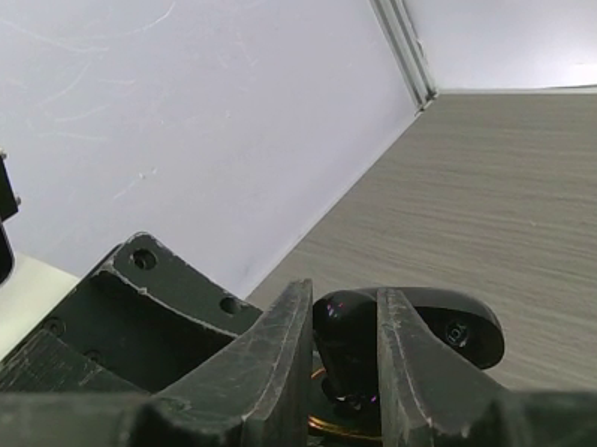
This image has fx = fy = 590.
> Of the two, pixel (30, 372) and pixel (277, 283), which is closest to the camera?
Pixel (30, 372)
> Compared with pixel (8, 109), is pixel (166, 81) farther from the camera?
Yes
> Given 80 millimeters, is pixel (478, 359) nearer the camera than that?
No
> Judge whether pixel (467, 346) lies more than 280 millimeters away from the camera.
No
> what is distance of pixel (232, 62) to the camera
723 millimeters
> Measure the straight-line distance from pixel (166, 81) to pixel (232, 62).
89 millimeters
